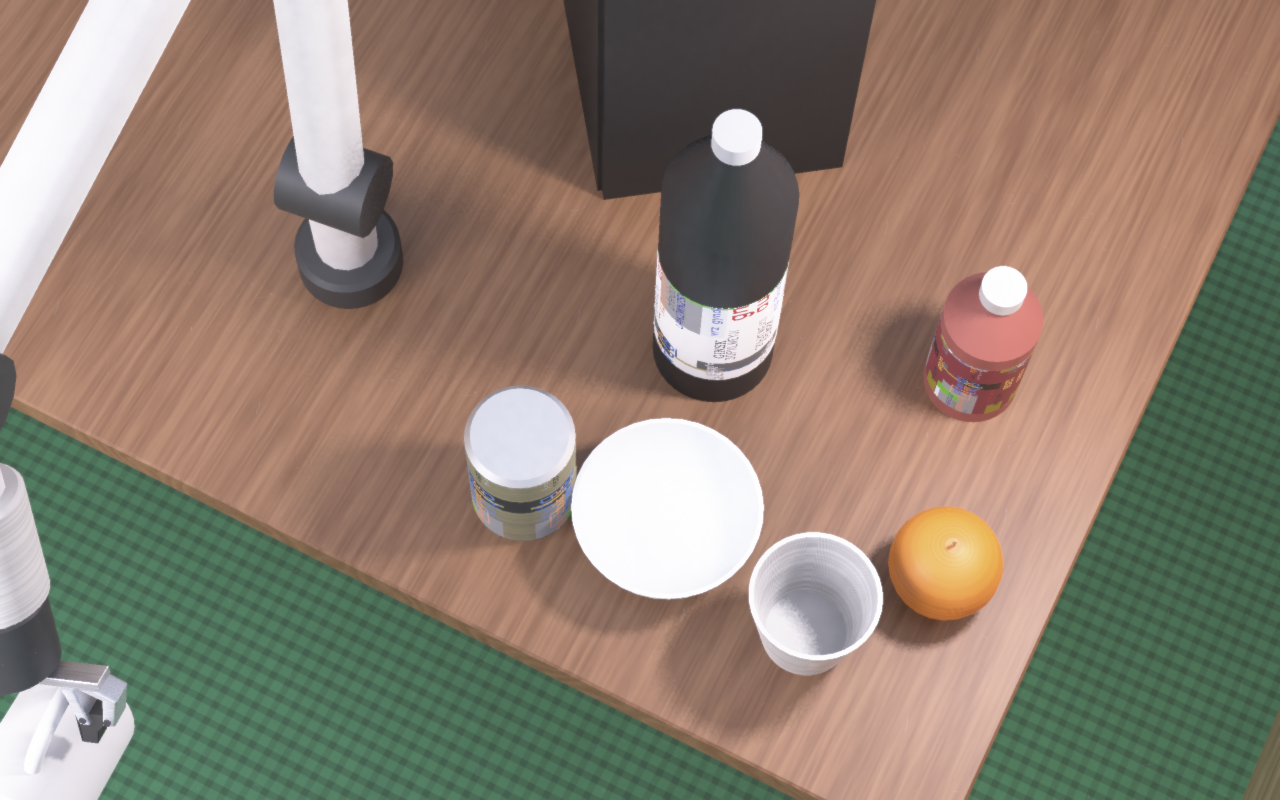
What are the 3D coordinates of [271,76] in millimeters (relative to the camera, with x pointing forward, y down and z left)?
(1748, -247, 282)

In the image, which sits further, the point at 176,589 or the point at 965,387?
the point at 176,589

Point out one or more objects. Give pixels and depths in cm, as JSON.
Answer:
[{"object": "cup", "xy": [814, 601], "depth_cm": 158.4}]

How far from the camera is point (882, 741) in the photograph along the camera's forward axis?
1.55 metres

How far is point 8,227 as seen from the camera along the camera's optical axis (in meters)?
1.18

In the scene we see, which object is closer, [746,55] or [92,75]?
[92,75]

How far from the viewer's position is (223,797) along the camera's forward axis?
2160 mm

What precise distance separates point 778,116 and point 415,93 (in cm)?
29.2

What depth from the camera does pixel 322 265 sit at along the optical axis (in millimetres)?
1646

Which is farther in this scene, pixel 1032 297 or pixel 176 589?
pixel 176 589

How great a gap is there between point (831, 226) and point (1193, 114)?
0.30m

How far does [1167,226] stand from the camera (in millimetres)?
1710

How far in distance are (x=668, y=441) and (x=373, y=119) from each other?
35.3 cm

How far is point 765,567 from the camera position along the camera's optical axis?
1.52m

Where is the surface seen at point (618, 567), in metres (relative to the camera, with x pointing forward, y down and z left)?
(1.579, 0.116, 0.015)

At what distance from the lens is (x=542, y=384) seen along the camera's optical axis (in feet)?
5.41

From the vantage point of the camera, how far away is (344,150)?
1.50 meters

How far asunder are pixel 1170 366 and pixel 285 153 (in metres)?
1.14
